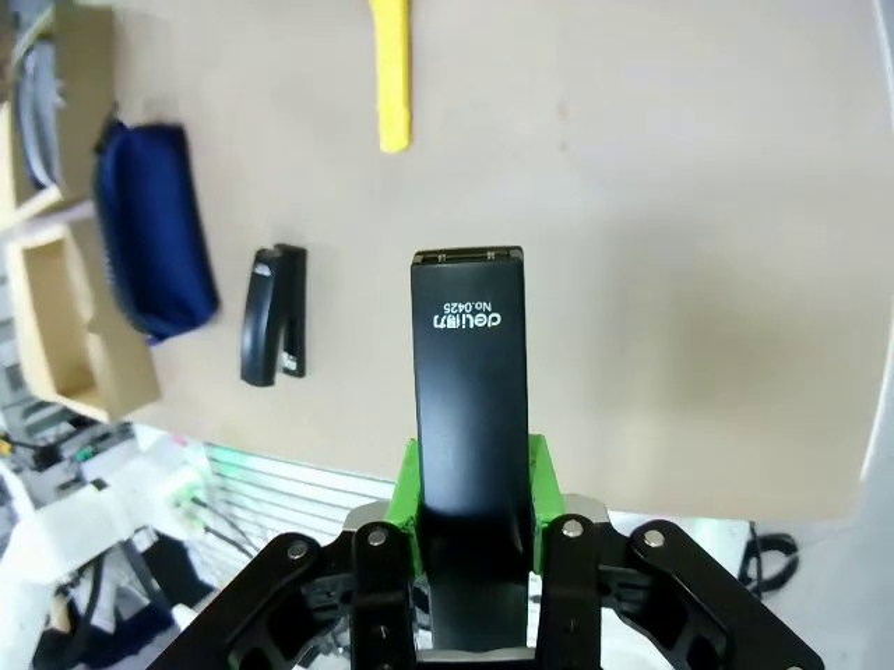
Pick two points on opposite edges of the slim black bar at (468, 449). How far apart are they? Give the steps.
Actual size ≈ 2.7 cm
Endpoints: (421, 451), (527, 447)
Apparent size = √((527 − 421)² + (451 − 447)²) = 106 px
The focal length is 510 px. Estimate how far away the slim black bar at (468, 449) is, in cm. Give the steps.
Depth = focal length × actual size / apparent size = 510 × 2.7 / 106 = 13.0 cm
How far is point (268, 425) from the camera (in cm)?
49.7
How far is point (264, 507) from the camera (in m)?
0.782
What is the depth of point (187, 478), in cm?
80.5
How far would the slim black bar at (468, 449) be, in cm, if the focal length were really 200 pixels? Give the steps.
Depth = focal length × actual size / apparent size = 200 × 2.7 / 106 = 5.1 cm
